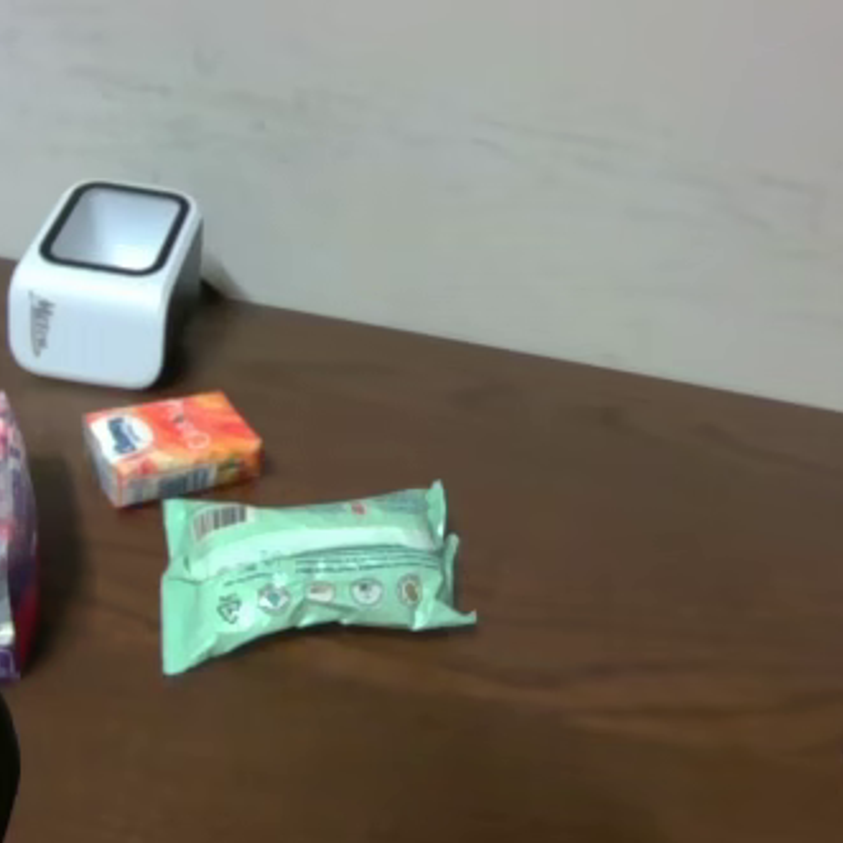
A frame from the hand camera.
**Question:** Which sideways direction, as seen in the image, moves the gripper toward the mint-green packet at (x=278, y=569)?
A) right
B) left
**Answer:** B)

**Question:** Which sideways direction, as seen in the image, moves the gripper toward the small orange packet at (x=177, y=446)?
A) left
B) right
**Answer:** A)

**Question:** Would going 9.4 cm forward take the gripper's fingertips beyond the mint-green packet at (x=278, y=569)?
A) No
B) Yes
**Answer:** A)

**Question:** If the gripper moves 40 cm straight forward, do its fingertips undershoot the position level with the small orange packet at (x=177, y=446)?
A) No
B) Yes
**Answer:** A)

